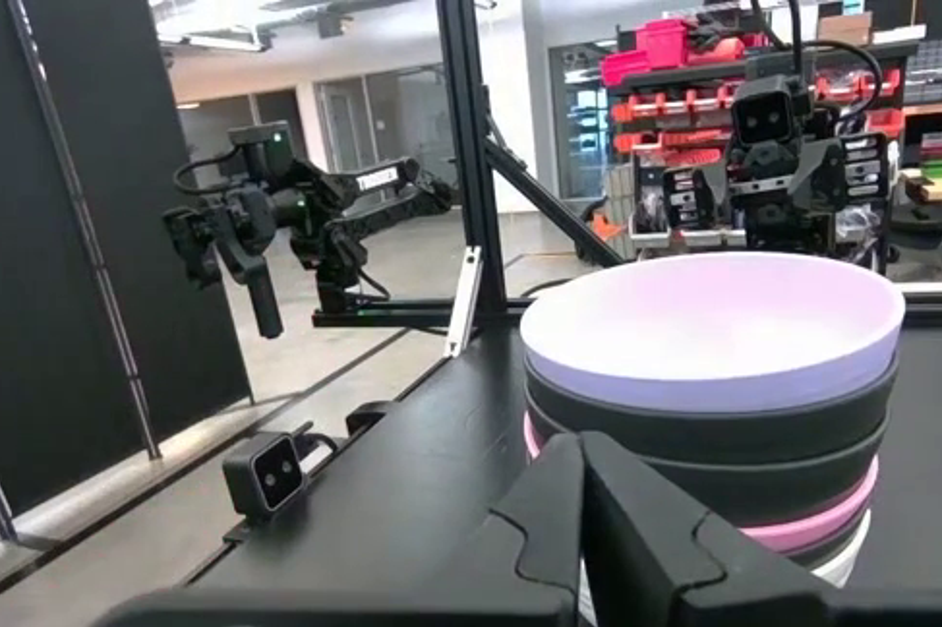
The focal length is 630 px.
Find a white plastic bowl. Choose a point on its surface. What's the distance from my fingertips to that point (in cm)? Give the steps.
Where the fingertips would meet: at (575, 457), depth: about 10.9 cm
White plastic bowl: at (755, 329), depth: about 30.6 cm
Forward = object depth - fingertip depth = 30.6 - 10.9 = 19.7 cm
Right of the fingertips: about 10.8 cm
Down from the fingertips: about -2.9 cm
Distance = sqrt(forward^2 + right^2 + down^2) = sqrt(19.7^2 + 10.8^2 + (-2.9)^2) = 22.7 cm
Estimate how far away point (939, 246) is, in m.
3.085
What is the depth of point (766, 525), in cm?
21.5
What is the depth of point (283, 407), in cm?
287.6
